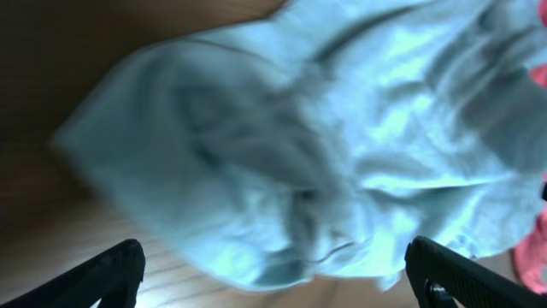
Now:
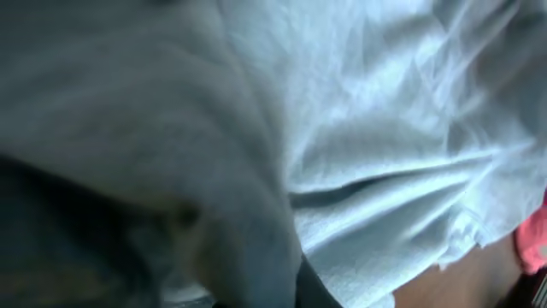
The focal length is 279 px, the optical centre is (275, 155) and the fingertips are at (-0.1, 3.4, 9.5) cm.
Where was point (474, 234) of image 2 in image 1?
[469, 247]
